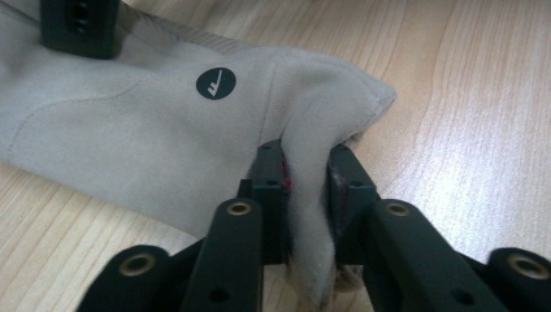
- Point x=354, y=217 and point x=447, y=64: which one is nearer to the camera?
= point x=354, y=217
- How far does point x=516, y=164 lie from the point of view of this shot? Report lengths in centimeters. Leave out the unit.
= 11
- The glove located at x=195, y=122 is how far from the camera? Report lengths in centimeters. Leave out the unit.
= 11
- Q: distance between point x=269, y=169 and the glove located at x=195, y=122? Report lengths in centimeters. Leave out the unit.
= 4
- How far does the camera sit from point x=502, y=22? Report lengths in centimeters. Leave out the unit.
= 13
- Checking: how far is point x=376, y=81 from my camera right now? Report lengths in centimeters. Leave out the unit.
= 12
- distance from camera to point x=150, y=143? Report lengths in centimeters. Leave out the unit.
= 11
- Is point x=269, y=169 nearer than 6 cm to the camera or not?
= no
